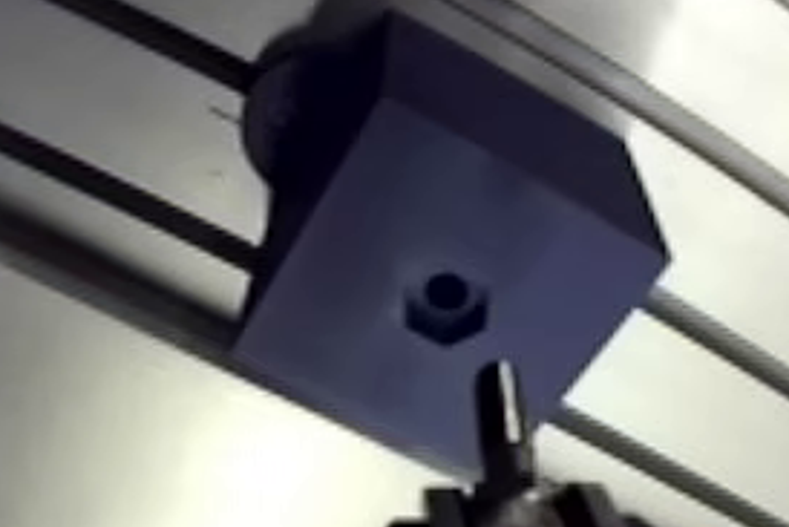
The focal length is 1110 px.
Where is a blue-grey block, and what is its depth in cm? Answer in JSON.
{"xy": [465, 240], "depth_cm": 23.6}
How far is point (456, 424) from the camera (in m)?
0.265
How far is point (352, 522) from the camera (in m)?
0.368
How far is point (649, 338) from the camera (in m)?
0.328
